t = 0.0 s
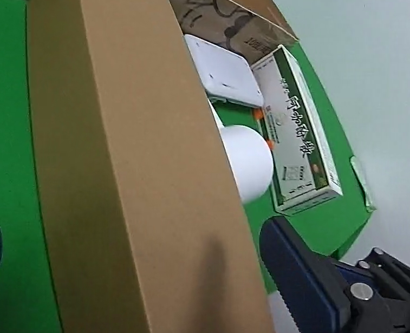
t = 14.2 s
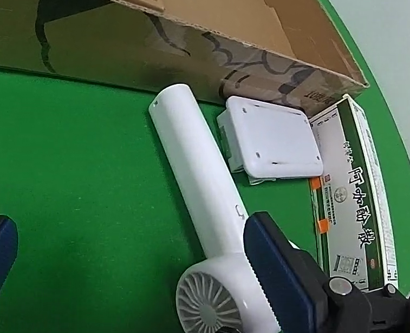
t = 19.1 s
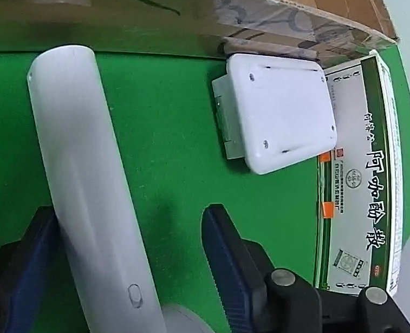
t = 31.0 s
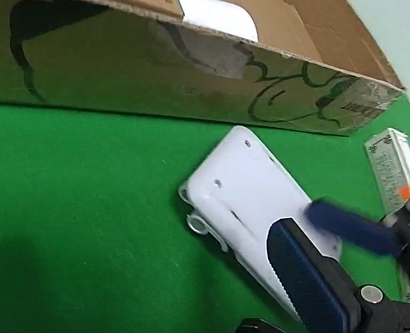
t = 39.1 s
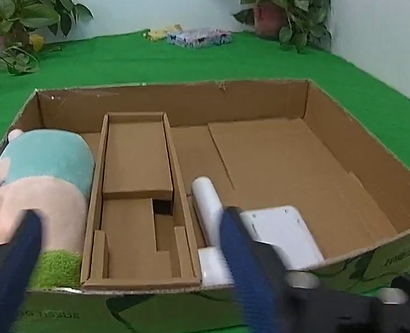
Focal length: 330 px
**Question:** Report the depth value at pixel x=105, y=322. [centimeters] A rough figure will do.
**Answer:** Pixel x=105, y=322 sits about 22 cm away.

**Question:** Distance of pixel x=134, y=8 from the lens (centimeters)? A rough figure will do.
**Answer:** 114 cm, roughly.

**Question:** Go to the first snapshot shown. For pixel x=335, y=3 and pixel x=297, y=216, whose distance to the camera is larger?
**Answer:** Pixel x=335, y=3 is farther.

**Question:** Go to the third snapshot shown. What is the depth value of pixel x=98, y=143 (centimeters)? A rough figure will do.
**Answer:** The camera is 11 cm from pixel x=98, y=143.

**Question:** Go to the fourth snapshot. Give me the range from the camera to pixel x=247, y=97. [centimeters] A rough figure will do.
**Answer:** Roughly 18 cm.

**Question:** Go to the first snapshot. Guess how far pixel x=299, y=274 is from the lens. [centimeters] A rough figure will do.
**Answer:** Its depth is about 9 cm.

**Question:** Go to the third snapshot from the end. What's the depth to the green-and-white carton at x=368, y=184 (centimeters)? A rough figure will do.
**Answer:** Around 24 cm.

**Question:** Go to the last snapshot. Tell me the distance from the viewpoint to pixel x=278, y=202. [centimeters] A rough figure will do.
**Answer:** The camera is 39 cm from pixel x=278, y=202.

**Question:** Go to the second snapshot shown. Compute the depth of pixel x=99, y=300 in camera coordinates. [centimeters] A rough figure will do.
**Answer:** 15 cm from the camera.

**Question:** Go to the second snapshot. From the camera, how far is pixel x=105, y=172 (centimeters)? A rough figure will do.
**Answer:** Its depth is about 18 cm.

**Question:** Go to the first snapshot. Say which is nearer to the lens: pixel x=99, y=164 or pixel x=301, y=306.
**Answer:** Pixel x=301, y=306, by the look of it.

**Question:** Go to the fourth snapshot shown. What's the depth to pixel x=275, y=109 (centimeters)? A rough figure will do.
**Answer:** It's about 21 cm away.

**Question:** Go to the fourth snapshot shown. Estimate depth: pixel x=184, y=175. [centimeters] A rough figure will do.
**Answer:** Roughly 18 cm from the viewpoint.

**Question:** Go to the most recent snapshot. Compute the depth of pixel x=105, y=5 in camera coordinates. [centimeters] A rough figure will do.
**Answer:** That's 111 cm.

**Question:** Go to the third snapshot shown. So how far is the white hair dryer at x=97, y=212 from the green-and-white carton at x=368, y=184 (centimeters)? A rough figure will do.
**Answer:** Best guess: 21 cm.

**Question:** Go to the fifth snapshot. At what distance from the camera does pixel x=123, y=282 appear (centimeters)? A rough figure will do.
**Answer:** I'd say 20 cm.

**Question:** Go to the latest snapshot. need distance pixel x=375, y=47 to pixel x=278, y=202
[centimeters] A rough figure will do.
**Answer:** That's roughly 71 cm.

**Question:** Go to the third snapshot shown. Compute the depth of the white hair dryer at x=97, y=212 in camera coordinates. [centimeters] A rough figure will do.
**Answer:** It's roughly 10 cm from the lens.

